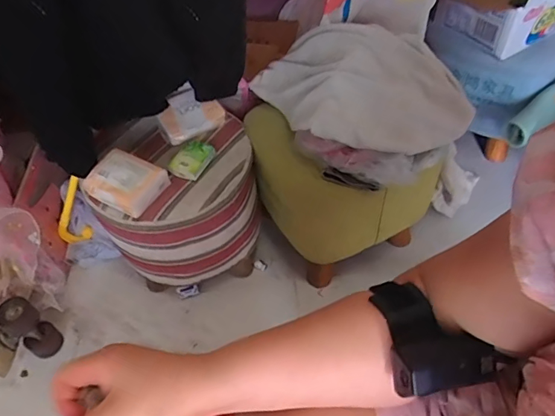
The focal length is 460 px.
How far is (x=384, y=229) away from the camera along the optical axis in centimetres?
82.7

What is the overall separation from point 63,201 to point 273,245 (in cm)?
47.2

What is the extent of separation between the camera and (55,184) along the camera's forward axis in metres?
1.024

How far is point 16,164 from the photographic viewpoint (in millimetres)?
1095

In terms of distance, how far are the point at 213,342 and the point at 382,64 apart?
0.589m

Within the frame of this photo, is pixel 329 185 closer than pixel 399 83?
No

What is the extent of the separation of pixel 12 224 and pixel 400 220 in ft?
2.280

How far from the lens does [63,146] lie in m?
0.756

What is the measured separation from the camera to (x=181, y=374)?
322mm

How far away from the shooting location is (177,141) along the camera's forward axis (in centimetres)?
83.0

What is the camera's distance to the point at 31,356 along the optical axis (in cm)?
88.9

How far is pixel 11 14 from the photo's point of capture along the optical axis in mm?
603

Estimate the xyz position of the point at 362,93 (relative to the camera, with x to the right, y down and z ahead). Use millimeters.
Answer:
(125, -168, 677)

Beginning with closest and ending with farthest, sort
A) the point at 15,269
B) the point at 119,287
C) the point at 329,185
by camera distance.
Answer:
the point at 329,185
the point at 15,269
the point at 119,287

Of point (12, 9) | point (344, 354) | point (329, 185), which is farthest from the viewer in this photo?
point (329, 185)

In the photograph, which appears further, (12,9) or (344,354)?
(12,9)

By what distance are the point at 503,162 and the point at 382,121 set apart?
0.559 meters

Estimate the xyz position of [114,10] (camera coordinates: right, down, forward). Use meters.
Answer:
(-0.229, -0.278, 0.653)

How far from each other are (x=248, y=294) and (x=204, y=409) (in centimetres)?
63.5

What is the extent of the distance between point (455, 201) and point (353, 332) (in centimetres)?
71.5

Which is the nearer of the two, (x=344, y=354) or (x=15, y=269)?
(x=344, y=354)

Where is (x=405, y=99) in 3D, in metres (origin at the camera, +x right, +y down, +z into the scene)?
(0.185, -0.157, 0.669)

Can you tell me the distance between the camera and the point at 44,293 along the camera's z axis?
0.860 metres
